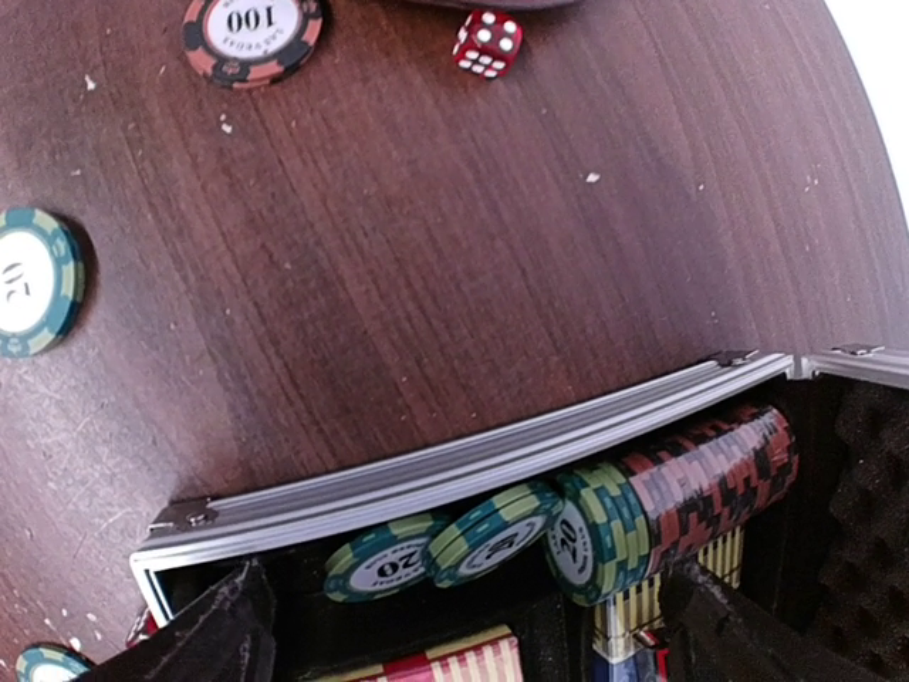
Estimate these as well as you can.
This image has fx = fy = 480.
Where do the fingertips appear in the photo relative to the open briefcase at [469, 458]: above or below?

Below.

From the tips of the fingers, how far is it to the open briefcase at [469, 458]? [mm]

36 mm.

